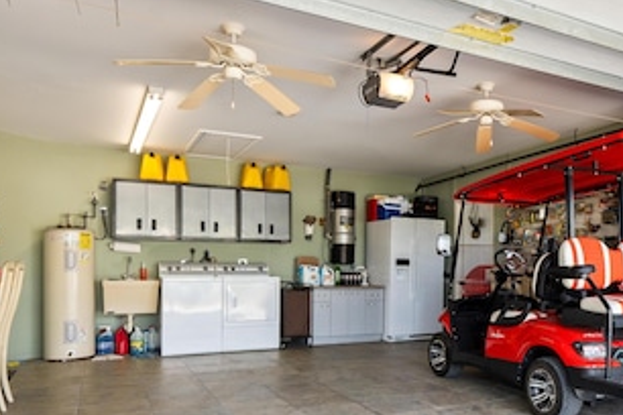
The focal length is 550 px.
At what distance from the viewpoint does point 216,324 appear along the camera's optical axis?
8.56 meters

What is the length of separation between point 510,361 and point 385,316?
4937 millimetres

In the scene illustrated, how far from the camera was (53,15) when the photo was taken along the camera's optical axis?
449 centimetres

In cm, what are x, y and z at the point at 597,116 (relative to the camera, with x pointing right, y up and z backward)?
(336, 107, -600)

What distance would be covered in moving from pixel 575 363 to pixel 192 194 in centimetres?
673

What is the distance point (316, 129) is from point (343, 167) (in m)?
2.89

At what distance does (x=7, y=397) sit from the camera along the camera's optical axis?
5.70 meters

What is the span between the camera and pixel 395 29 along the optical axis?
12.5 feet

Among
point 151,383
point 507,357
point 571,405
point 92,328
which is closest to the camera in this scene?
point 571,405

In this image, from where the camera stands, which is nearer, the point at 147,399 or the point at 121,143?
the point at 147,399

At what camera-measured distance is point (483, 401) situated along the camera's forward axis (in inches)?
193

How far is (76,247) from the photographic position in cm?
834

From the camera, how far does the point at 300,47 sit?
480 centimetres

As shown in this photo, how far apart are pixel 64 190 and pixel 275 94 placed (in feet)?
17.7

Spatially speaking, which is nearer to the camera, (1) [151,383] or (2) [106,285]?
(1) [151,383]

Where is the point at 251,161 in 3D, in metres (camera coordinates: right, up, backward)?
(-0.90, 0.72, -9.86)

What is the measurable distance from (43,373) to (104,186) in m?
3.06

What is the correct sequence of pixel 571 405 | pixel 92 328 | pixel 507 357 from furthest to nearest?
pixel 92 328, pixel 507 357, pixel 571 405

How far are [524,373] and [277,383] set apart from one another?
2.80 metres

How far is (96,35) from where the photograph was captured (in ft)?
15.8

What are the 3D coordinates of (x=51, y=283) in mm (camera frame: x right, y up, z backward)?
(-3389, -1108, -8291)

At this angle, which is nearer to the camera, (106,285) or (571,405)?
(571,405)

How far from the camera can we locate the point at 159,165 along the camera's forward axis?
923 cm
